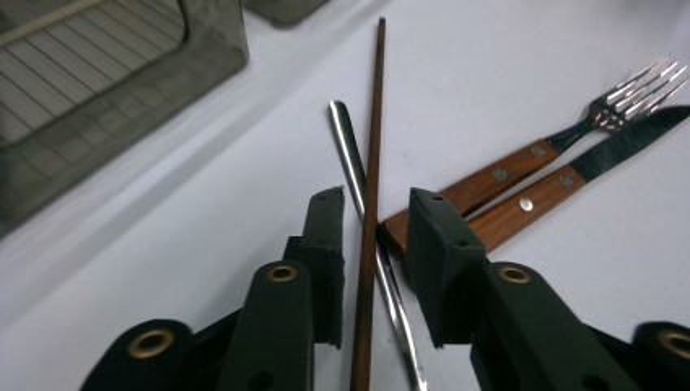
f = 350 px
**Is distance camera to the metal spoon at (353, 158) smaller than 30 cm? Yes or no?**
yes

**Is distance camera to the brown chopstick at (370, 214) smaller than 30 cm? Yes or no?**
yes

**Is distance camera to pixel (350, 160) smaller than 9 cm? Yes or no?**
no

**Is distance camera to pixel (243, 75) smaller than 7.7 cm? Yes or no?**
no

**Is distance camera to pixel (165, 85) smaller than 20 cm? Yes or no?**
yes

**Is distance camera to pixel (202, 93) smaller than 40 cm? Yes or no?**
yes

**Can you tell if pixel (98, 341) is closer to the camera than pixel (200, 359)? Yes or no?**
no

